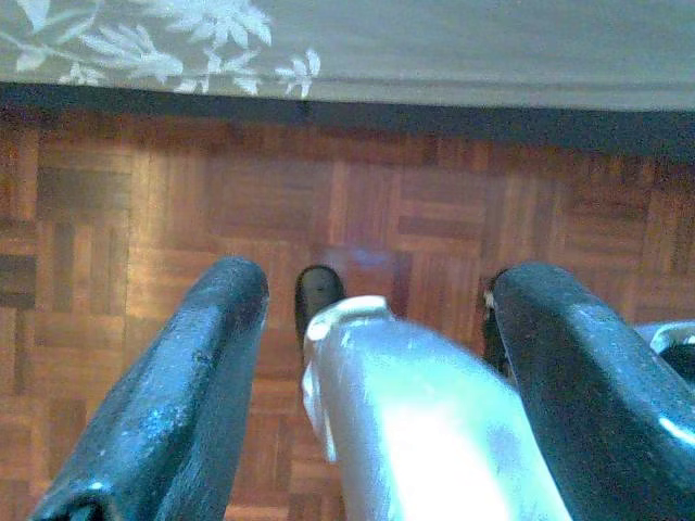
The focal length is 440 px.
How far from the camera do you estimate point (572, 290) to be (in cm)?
8.2

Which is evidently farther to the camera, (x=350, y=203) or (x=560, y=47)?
(x=350, y=203)

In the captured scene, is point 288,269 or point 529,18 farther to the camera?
point 288,269

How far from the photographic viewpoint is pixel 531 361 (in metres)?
0.087

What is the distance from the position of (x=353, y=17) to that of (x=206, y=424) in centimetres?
31.7

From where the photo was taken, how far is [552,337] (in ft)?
0.252

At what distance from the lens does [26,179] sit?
0.610 metres

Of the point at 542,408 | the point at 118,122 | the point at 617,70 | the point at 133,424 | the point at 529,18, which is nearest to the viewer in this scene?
the point at 133,424

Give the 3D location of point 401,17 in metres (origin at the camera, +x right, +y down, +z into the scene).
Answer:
(0.035, -0.168, 0.306)

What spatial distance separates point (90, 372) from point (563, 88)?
700 millimetres

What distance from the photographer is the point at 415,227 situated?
2.125ft

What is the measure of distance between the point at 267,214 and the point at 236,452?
572 mm

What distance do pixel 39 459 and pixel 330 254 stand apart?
531 mm

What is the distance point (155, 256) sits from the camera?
631mm

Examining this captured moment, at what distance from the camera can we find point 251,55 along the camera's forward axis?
1.197 ft

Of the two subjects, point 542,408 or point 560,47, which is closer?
point 542,408

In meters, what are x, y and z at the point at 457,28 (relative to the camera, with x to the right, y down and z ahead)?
(0.076, -0.164, 0.312)

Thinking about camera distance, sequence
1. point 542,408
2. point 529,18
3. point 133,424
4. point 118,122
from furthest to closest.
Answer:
1. point 118,122
2. point 529,18
3. point 542,408
4. point 133,424

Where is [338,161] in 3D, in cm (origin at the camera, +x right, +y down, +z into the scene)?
(-1.8, -14.0, 63.0)

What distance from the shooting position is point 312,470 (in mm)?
673

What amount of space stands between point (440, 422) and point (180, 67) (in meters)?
0.371

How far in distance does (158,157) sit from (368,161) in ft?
0.973

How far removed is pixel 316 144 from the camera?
2.052 ft
